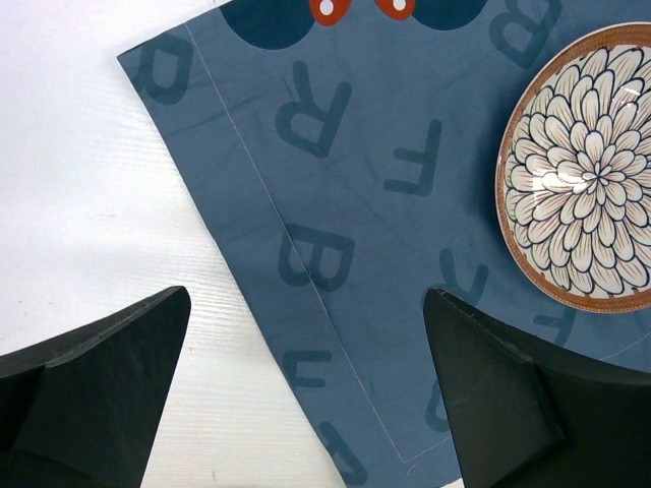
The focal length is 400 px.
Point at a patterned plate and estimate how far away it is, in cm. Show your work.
Location: (573, 185)
Endpoints: (573, 44), (573, 306)
Size in the image = 306 − 44 = 262 px
Physical size ≈ 18.3 cm
Distance = focal length × physical size / size in the image = 400 × 18.3 / 262 = 27.9 cm
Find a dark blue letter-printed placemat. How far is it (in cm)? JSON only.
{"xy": [333, 149], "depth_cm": 28.7}
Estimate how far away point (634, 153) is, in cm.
30.8
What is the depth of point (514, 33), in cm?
29.0
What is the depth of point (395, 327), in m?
0.31
